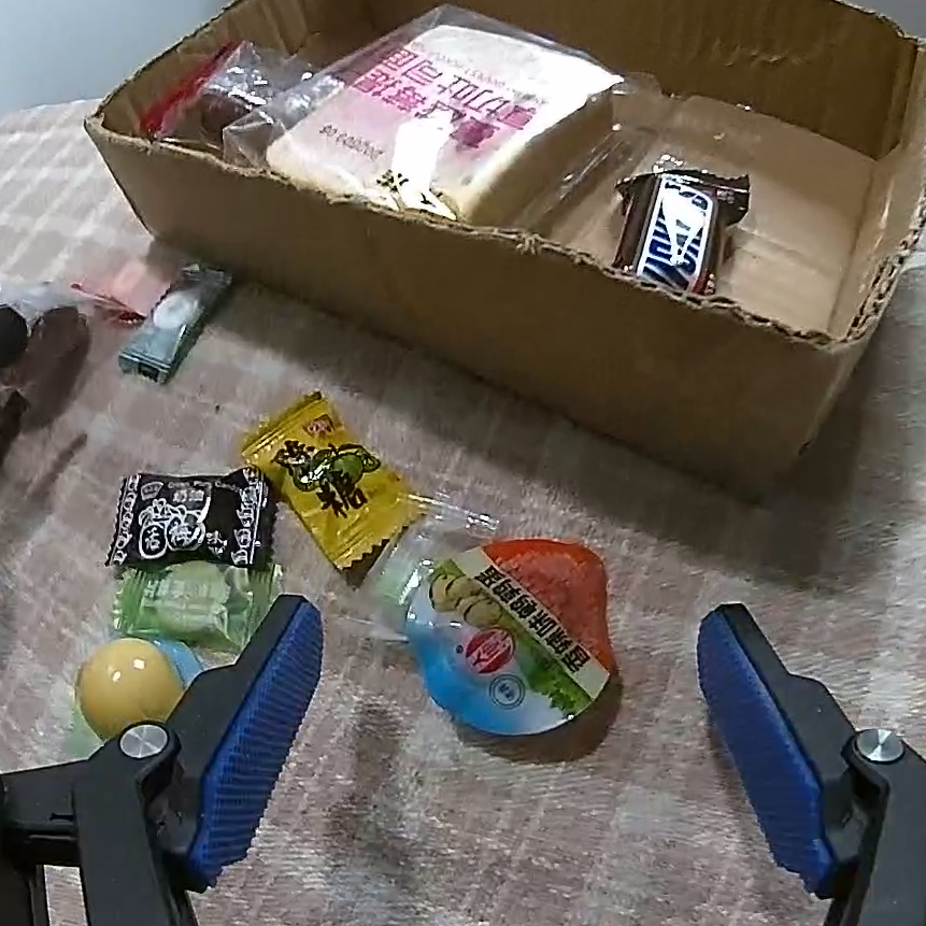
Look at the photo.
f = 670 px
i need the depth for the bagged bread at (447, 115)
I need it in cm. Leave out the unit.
18.3
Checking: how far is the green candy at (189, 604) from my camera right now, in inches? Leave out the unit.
6.0
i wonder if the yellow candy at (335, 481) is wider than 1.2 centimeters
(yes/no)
Yes
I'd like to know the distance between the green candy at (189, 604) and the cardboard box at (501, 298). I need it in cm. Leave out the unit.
10.8
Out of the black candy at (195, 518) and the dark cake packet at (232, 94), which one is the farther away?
dark cake packet
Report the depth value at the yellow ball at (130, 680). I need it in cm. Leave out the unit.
12.8
